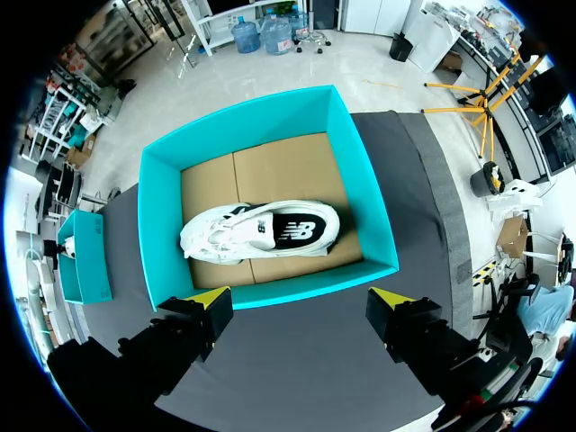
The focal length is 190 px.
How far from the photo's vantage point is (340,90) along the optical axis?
129.3 cm

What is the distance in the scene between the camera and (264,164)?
14.70 inches

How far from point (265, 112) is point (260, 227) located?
0.20 metres

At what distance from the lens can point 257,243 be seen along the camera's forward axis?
0.864 feet

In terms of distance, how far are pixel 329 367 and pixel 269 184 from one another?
16.26 inches

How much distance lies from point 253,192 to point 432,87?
2269 millimetres

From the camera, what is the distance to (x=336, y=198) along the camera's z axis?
1.182ft

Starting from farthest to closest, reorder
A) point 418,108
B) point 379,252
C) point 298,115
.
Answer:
point 418,108, point 298,115, point 379,252

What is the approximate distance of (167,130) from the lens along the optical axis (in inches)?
51.65

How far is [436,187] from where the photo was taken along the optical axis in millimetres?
362

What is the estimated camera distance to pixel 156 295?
22.4 centimetres

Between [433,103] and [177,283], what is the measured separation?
2249mm

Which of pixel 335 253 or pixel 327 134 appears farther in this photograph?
pixel 327 134

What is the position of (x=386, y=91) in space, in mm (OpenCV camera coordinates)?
(781, -1182, 1285)

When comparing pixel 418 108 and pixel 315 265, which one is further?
pixel 418 108

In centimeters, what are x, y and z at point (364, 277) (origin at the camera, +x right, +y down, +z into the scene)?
(7.7, 6.6, 20.9)

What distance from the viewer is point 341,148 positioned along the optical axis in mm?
315

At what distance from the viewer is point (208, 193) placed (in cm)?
37.0

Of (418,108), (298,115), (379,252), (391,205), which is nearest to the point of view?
(379,252)

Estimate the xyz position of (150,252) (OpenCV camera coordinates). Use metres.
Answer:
(-0.252, 0.052, 0.243)

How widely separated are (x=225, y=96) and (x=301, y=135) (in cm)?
148.6

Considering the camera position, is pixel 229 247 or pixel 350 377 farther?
pixel 350 377

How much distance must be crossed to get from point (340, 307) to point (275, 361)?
0.617ft
